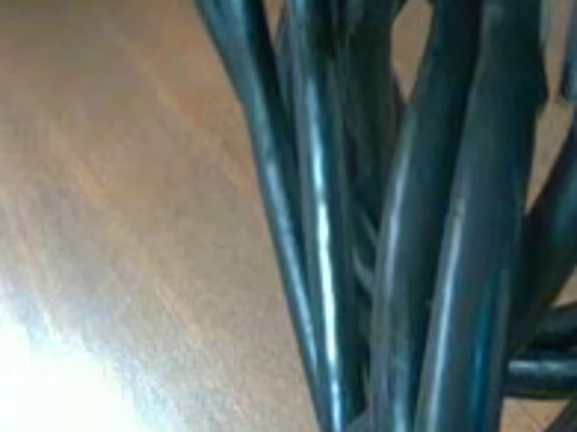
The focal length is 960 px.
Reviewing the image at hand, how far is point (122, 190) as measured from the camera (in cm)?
63.6

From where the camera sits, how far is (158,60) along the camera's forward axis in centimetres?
71.8

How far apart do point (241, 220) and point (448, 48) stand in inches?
19.00

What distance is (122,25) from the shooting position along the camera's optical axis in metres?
0.77

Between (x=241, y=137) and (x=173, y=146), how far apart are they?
0.05 m

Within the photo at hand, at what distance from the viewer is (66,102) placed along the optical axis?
725mm

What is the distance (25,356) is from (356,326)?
1.583 feet

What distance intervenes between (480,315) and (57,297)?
0.54 meters

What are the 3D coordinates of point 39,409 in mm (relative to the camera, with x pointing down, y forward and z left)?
(105, 541, 132)

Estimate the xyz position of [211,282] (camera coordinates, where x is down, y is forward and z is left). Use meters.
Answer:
(0.038, 0.553, 0.041)

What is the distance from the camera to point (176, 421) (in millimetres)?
498

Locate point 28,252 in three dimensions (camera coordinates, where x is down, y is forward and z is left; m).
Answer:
(0.024, 0.632, 0.159)

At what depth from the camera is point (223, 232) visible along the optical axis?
57.7 cm

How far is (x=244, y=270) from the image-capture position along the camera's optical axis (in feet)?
1.80

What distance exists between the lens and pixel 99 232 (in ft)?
2.03

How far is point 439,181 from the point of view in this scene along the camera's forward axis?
0.301ft
